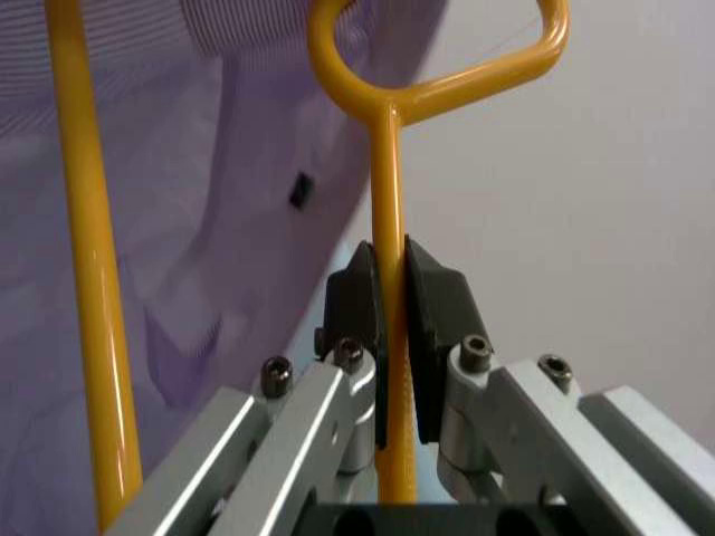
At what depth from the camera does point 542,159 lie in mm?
624

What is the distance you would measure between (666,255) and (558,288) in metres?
0.20

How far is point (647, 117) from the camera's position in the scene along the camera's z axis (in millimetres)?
630

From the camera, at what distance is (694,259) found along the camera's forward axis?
0.63 metres

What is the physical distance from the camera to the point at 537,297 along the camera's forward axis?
0.61 m

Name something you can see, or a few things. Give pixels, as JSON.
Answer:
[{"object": "glossy yellow wire hanger", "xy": [385, 168]}]

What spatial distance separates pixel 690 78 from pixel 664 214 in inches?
7.22

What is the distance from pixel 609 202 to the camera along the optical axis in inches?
24.64

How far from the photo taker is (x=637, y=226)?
24.65 inches

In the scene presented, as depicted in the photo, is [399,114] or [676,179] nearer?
[399,114]

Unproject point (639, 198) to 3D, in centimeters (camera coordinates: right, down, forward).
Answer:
(49.6, -9.4, 62.8)

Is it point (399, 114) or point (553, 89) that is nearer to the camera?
point (399, 114)

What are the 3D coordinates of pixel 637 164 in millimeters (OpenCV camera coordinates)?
(493, -138, 630)

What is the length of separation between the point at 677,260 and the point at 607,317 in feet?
0.49

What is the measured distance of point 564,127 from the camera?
62.7 cm

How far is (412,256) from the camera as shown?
12.0 cm

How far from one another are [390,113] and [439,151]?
51.1 centimetres

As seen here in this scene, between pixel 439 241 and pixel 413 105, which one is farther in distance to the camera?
pixel 439 241
